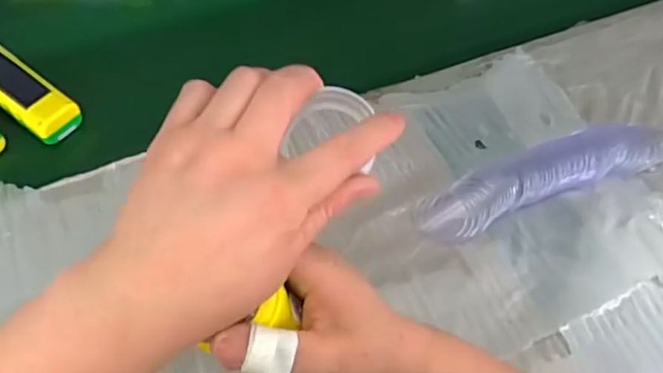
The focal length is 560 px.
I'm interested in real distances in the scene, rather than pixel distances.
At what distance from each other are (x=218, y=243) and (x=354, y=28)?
55.4 cm

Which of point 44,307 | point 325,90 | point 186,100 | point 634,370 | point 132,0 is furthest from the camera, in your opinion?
point 132,0

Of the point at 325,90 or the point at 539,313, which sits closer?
the point at 325,90

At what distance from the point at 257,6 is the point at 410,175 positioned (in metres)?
0.362

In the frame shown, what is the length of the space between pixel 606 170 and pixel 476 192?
113 millimetres

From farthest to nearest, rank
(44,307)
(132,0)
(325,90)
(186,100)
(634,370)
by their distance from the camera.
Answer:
(132,0) > (634,370) > (325,90) > (186,100) > (44,307)

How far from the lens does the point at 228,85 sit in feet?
0.827

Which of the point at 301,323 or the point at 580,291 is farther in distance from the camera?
the point at 580,291

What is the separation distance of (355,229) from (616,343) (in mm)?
215

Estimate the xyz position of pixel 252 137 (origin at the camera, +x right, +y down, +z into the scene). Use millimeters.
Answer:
(-34, -21, 241)

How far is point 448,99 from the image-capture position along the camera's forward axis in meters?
0.537

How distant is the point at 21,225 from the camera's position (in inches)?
17.56

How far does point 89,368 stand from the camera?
8.58 inches

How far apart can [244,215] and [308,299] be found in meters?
0.079

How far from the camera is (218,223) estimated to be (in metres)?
0.228

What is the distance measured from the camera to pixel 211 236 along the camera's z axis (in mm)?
227

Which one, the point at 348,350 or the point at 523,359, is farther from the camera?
the point at 523,359

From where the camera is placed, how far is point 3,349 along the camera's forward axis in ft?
0.696

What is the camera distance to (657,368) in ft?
1.360

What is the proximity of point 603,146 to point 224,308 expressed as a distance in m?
0.389

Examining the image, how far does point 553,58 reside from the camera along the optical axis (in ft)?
1.863

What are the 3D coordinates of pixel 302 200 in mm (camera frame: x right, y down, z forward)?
(-13, 6, 239)

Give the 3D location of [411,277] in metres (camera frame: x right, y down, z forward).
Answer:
(0.064, 0.073, 0.448)
